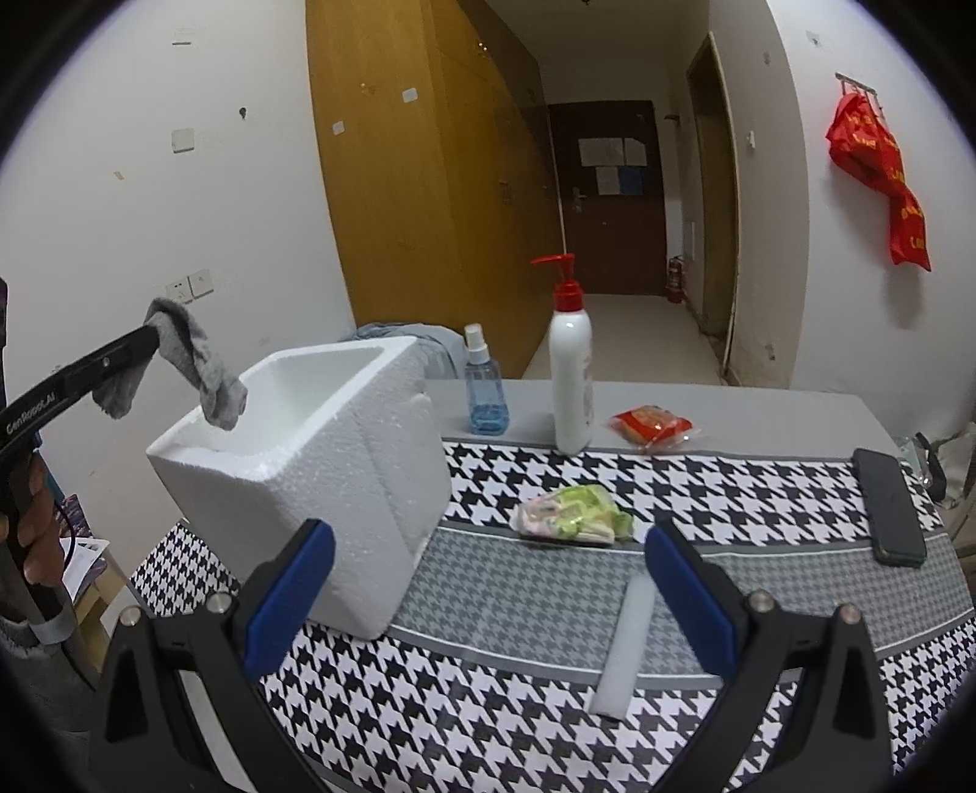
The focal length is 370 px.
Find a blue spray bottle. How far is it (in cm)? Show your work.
Location: (484, 391)
Endpoints: (479, 323), (491, 436)
Size in pixels = √((491 − 479)² + (436 − 323)²) = 114 px
Real size ≈ 13.4 cm
Depth = focal length × real size ÷ size in pixels = 370 × 13.4 ÷ 114 = 43.5 cm
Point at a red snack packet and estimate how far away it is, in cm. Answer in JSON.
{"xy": [653, 424], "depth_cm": 37.1}
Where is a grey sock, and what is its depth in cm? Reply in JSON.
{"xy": [196, 360], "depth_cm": 16.5}
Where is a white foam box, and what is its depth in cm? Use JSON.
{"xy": [318, 464], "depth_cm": 17.8}
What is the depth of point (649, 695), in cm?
16.7
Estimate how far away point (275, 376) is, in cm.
31.5
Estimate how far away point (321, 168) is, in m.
1.263
